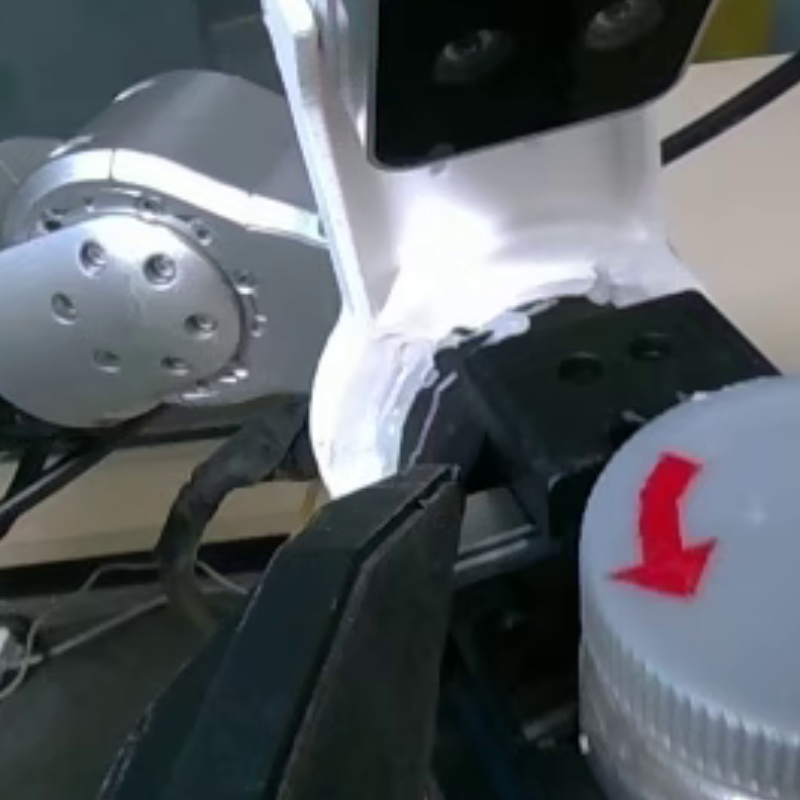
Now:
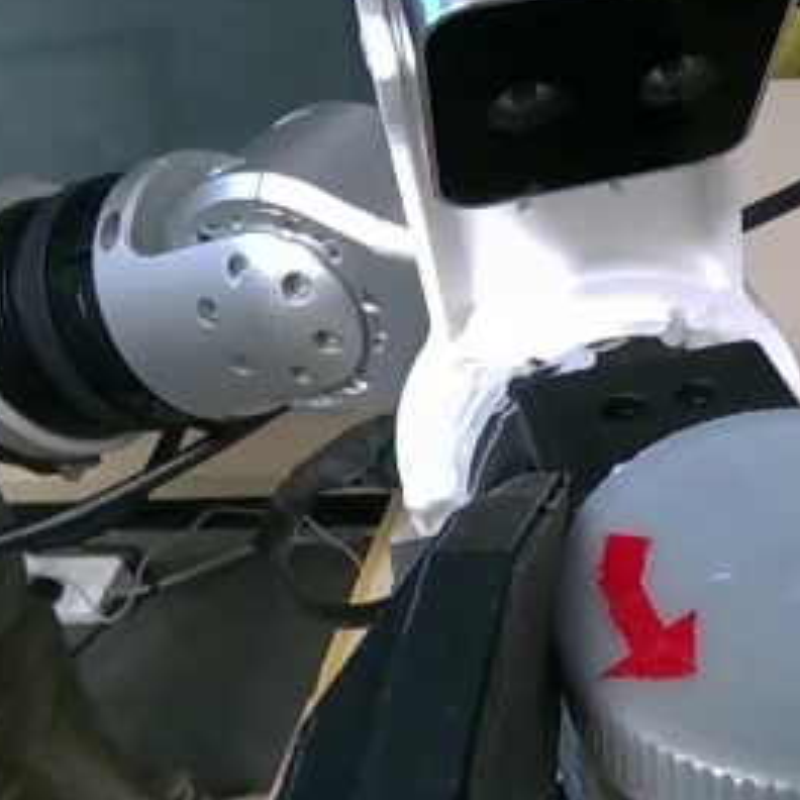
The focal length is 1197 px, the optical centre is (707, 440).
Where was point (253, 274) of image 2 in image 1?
[110, 261]
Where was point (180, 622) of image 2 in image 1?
[78, 691]
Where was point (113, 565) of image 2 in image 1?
[0, 636]
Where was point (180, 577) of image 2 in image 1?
[75, 641]
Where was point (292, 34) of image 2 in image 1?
[145, 70]
